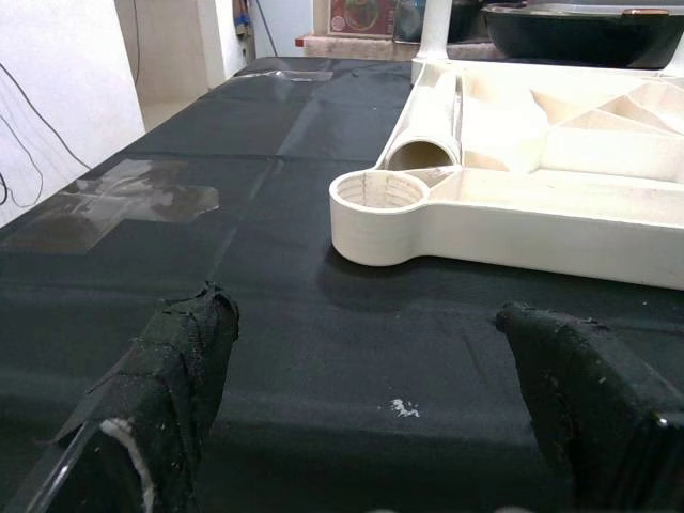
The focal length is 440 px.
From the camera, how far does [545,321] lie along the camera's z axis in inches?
3.38

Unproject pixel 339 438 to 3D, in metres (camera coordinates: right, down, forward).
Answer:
(-0.002, 0.062, 0.152)

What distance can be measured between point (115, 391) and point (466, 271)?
0.200m

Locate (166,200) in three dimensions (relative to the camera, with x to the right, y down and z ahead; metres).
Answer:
(-0.125, -0.041, 0.307)

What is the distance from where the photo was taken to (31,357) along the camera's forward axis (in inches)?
7.11

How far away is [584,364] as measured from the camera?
0.239 ft

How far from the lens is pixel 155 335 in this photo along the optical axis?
74 mm

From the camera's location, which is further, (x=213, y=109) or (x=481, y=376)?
(x=213, y=109)

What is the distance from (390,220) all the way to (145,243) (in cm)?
14.4

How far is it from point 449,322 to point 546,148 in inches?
9.05

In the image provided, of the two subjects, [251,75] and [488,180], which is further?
[251,75]

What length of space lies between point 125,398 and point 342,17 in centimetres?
132.0

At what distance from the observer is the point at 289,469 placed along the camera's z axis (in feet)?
0.491

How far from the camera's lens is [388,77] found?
697 millimetres

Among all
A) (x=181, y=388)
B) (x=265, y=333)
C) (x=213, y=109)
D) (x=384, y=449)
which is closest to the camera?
(x=181, y=388)

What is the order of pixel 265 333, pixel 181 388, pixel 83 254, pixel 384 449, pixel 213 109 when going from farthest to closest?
pixel 213 109, pixel 83 254, pixel 265 333, pixel 384 449, pixel 181 388

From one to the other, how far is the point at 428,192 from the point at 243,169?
6.99 inches

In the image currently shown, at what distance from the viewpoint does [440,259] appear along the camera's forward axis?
0.809ft

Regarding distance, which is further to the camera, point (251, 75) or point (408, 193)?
point (251, 75)

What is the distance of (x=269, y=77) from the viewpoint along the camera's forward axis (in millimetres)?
677

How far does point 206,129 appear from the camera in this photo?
1.473 ft

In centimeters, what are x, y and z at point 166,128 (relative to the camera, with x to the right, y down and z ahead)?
(-18.4, -13.4, 45.1)

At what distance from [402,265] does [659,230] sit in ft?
0.413
